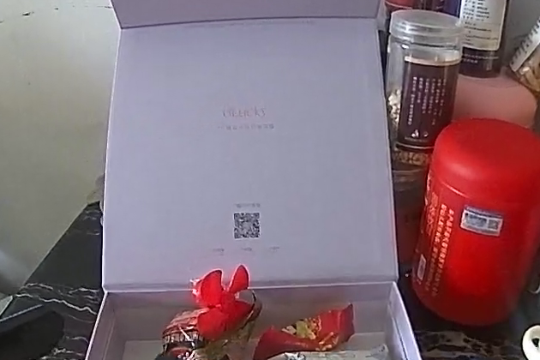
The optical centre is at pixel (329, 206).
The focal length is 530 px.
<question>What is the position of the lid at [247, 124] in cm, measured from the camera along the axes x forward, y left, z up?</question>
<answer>[40.5, 6.1, 7.8]</answer>
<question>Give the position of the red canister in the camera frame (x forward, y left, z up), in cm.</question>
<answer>[35.5, -11.8, 3.2]</answer>
